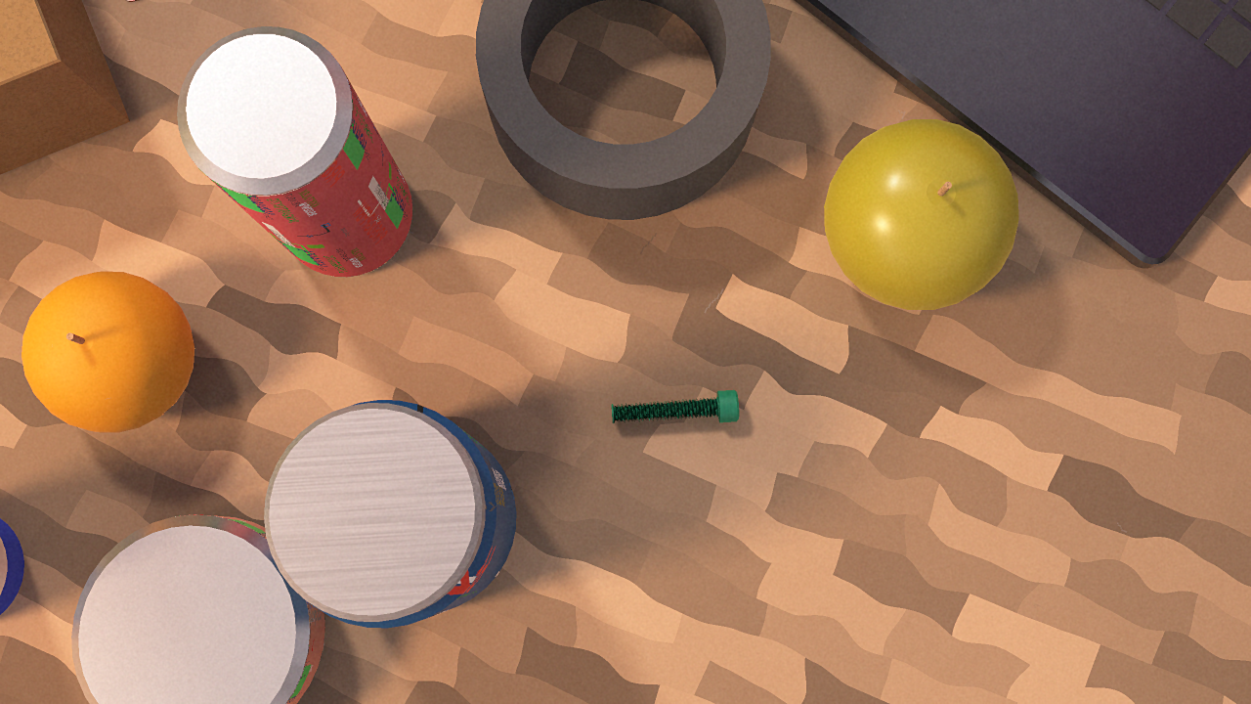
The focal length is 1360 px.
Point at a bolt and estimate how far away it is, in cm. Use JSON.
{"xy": [682, 409], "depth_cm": 52.2}
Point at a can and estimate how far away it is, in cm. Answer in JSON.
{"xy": [194, 619], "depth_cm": 48.3}
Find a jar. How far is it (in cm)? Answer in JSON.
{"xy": [388, 514], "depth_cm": 40.9}
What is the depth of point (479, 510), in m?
0.41
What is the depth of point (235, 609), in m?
0.48
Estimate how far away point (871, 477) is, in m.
0.53
